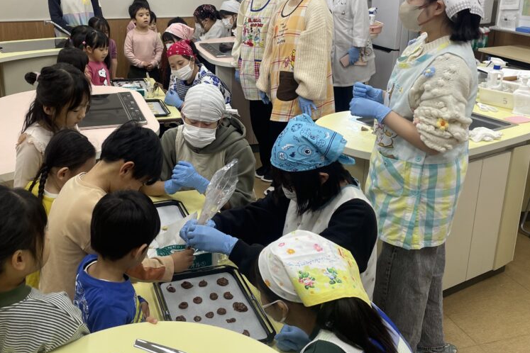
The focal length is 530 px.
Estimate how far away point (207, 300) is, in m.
1.353
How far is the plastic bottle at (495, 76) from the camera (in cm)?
292.6
